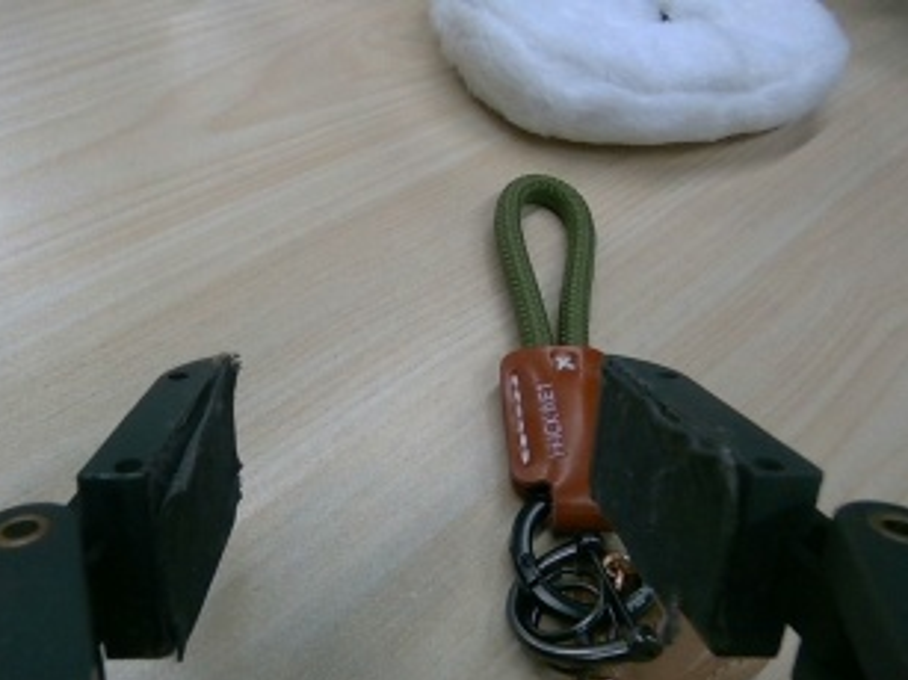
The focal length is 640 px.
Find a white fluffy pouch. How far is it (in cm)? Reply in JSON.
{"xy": [640, 72], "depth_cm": 18.8}
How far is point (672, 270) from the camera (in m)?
0.175
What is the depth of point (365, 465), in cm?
13.1
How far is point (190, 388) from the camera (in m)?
0.082
